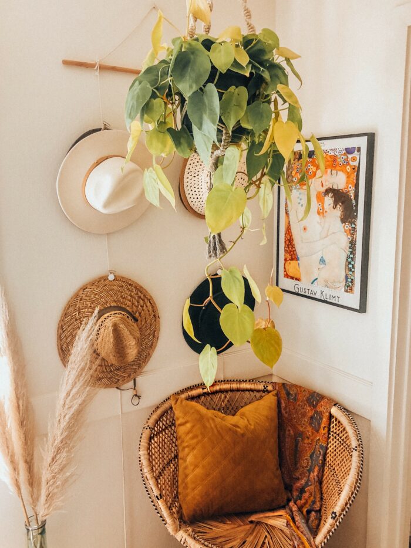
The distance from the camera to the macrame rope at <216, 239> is 223.7 centimetres.
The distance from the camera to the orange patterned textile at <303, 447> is 287.6 centimetres.
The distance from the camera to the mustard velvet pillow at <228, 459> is 274.5 centimetres.
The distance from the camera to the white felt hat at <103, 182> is 253.7 centimetres.
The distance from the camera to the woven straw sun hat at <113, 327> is 263.0 centimetres.
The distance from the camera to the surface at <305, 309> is 305.2 centimetres.
